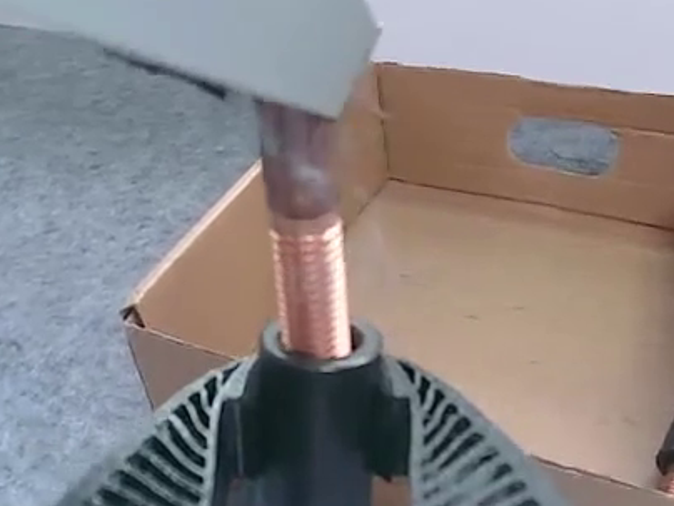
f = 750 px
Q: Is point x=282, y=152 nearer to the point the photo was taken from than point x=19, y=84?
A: yes
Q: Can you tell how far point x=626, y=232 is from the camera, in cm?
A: about 32.5 centimetres
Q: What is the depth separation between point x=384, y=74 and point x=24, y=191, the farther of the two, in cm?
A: about 8.8 centimetres
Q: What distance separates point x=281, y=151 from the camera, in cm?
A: about 9.5 centimetres
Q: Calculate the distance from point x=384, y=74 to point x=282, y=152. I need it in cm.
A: about 26.4 centimetres
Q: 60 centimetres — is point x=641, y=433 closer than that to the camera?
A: yes
